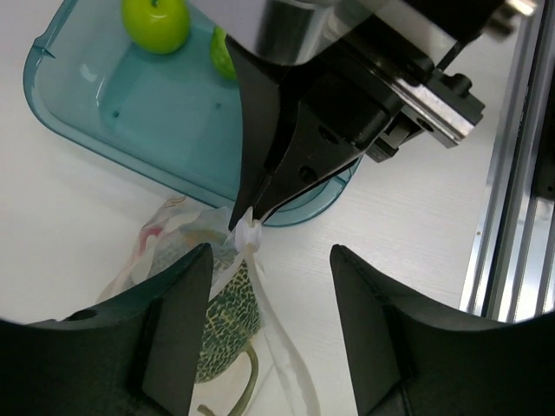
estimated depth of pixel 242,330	239mm.
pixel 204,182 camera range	418mm.
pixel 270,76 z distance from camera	96mm.
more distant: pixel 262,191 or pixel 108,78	Pixel 108,78.
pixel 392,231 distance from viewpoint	404mm.
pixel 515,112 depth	428mm.
